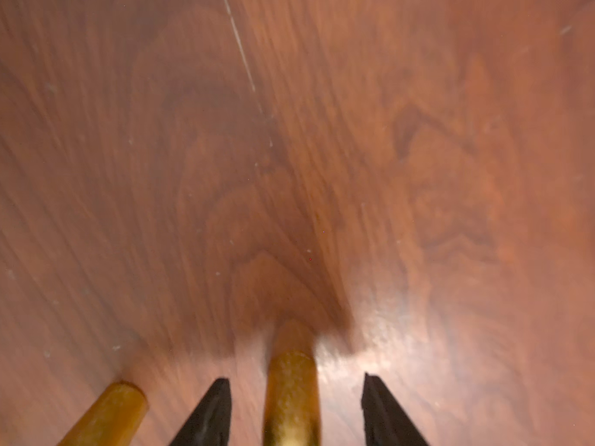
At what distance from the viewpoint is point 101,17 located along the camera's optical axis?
9.0 centimetres

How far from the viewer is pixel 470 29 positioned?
0.292 feet

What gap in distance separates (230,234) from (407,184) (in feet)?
0.205

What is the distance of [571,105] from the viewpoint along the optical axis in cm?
9.3

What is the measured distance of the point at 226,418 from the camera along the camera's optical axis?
8.9 cm

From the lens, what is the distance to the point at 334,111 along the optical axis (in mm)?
94

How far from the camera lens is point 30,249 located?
0.104m

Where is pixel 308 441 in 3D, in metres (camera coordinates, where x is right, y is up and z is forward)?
(0.003, -0.058, 0.082)

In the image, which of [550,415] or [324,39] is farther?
[550,415]

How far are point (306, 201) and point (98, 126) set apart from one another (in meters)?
0.072

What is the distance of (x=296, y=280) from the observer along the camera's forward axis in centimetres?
10.5

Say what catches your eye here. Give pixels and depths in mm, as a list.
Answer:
- glittery gold cap [291,409]: 88 mm

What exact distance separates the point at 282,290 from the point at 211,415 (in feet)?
0.137

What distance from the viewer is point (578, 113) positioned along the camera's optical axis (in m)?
0.093

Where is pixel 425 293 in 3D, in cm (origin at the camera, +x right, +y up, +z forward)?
(4.7, -2.4, 10.5)

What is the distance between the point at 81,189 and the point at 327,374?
0.108 meters

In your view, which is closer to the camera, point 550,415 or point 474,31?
point 474,31
